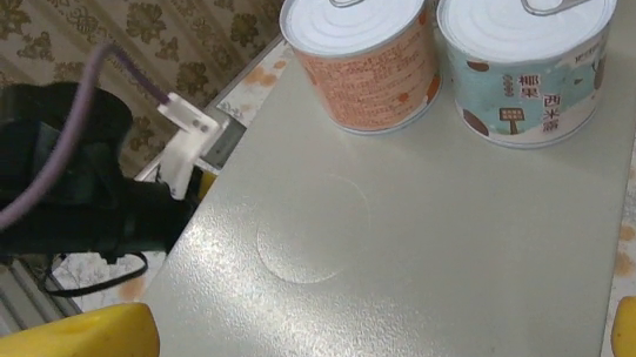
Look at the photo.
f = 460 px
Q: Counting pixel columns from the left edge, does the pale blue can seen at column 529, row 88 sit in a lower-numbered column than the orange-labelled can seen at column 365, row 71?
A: No
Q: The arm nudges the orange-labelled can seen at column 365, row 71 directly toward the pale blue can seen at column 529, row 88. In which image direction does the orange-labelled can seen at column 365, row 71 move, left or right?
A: Right
